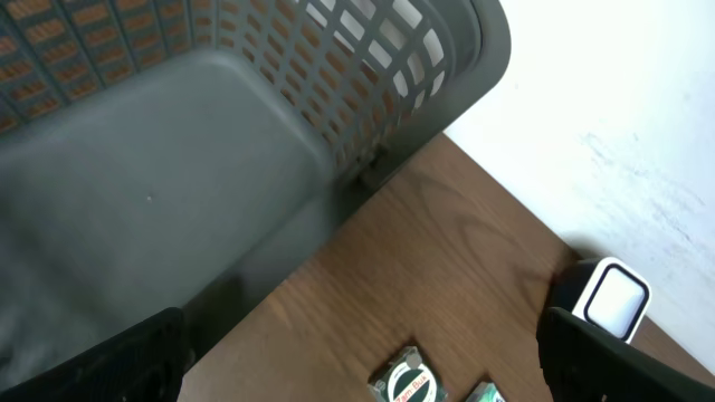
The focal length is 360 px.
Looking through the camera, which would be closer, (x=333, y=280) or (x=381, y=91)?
(x=381, y=91)

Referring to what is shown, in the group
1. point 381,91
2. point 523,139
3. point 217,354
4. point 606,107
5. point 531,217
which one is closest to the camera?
point 381,91

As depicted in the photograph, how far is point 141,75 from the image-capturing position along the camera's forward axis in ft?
1.224

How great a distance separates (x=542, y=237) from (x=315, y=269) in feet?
1.167

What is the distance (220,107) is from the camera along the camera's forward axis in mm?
398

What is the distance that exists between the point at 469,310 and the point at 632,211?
0.244 m

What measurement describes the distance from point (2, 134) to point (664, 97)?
602mm

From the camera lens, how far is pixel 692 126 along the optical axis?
1.169 ft

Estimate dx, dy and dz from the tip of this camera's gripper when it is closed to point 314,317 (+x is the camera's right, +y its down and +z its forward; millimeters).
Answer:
(-49, 94, 304)

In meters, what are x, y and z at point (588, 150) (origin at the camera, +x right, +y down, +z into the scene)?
(0.277, -0.063, 0.438)

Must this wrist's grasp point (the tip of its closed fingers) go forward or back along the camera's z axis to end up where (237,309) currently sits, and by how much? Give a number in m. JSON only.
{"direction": "forward", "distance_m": 0.028}

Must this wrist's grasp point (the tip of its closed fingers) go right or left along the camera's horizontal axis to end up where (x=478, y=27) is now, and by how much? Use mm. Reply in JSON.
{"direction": "right", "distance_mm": 74}

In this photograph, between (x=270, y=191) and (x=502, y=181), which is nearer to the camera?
(x=270, y=191)

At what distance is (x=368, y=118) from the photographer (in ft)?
1.140

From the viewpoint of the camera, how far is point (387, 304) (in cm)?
43.2

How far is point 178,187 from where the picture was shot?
358 millimetres

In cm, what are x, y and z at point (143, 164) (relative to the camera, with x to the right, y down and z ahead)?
(-21.1, -3.6, 35.1)

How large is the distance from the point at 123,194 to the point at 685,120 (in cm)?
55.0

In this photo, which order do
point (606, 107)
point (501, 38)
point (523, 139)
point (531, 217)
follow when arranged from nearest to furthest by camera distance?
1. point (501, 38)
2. point (606, 107)
3. point (523, 139)
4. point (531, 217)

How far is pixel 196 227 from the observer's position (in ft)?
1.161

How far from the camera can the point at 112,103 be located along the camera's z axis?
13.95 inches

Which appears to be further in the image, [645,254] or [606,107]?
[645,254]

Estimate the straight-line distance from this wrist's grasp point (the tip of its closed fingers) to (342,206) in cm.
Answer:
6.0

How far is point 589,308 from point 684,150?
206mm

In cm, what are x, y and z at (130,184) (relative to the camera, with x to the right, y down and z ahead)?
(-21.8, -1.6, 34.2)

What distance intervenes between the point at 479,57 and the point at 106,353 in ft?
0.706

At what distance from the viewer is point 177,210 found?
352 millimetres
